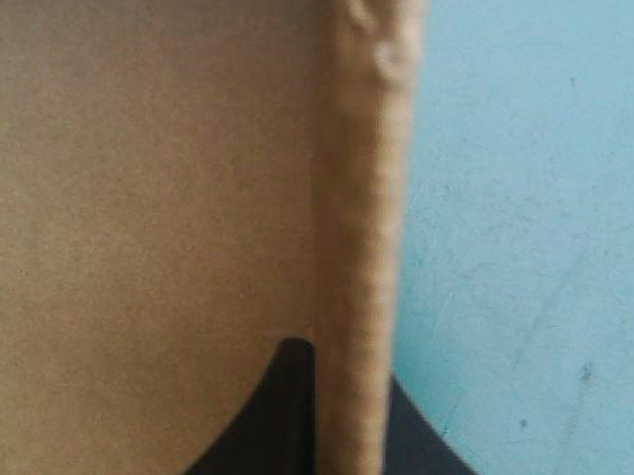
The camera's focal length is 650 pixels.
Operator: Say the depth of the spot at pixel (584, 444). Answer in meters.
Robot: 0.305 meters, roughly.
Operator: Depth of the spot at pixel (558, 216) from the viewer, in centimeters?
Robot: It's roughly 31.9 centimeters from the lens.
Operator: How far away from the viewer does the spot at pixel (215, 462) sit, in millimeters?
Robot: 78 millimeters from the camera.
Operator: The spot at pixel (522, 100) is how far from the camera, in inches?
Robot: Its depth is about 12.9 inches.
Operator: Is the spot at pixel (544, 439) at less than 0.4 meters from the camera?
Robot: yes
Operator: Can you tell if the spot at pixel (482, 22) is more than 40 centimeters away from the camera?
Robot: no
